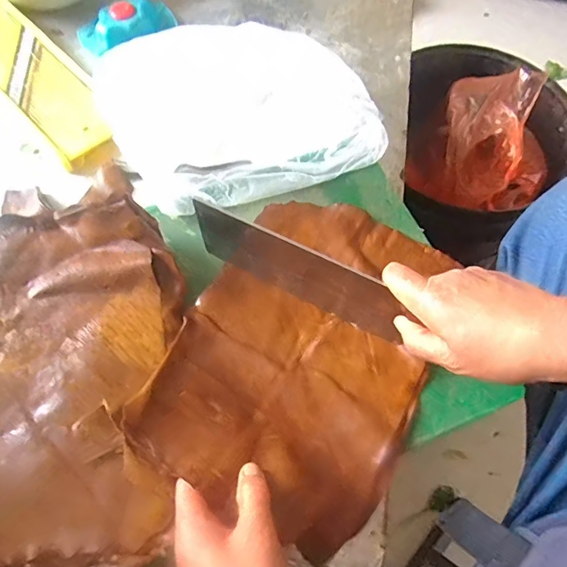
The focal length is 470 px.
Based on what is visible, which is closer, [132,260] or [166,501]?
[166,501]

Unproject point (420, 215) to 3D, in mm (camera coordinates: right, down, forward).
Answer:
(170, -84, 583)

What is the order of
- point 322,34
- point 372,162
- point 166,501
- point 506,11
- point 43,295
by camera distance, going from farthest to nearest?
point 506,11
point 322,34
point 372,162
point 43,295
point 166,501

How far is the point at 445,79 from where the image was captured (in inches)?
29.81

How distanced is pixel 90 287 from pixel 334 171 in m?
0.279

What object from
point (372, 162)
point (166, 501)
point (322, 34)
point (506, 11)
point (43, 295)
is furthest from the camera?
point (506, 11)

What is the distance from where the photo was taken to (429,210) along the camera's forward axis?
1.904ft

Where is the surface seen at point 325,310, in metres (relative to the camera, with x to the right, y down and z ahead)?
(0.040, 0.025, 0.444)

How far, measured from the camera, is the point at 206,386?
1.332ft

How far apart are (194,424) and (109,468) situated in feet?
0.248

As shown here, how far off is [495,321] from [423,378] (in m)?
0.130

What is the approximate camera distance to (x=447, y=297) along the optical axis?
0.319m

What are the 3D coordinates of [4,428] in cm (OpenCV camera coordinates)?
(-23.3, 12.2, 39.2)

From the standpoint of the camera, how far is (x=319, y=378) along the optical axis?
419 millimetres

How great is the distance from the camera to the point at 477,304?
1.018ft

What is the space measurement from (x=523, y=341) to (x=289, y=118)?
0.349 m

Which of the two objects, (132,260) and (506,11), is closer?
(132,260)

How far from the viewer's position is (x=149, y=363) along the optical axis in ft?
1.355

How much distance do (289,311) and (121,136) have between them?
0.253 m

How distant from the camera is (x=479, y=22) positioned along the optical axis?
1.322m

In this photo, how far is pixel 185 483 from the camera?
34.2 centimetres

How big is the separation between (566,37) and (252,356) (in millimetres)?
1414

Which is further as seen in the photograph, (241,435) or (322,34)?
(322,34)
